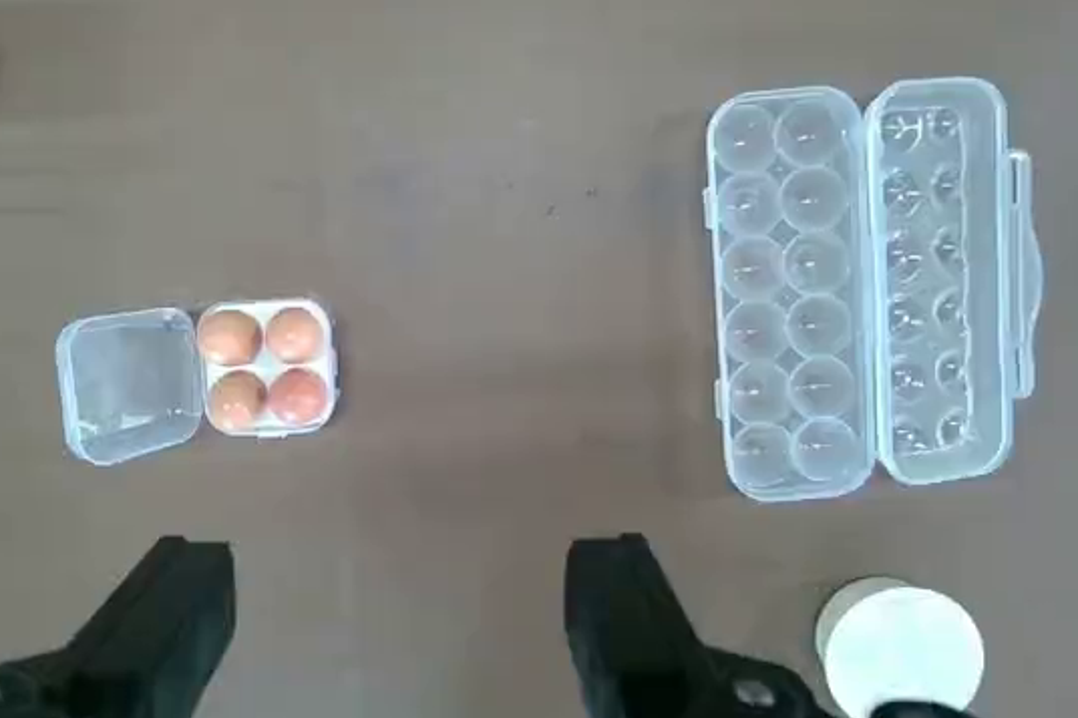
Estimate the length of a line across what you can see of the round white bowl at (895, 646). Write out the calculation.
Actual size ~ 12.3 cm
Edges: (820, 659), (981, 632)
Apparent size = sqrt((981 - 820)**2 + (659 - 632)**2) = 163 px
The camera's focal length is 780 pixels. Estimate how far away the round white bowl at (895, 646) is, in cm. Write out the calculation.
Depth = focal length * actual size / apparent size = 780 * 12.3 / 163 = 58.9 cm
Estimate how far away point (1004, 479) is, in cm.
61.4
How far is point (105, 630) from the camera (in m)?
0.102
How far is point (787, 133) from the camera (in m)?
0.575
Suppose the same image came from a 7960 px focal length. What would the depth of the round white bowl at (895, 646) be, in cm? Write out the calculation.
Depth = focal length * actual size / apparent size = 7960 * 12.3 / 163 = 600.7 cm
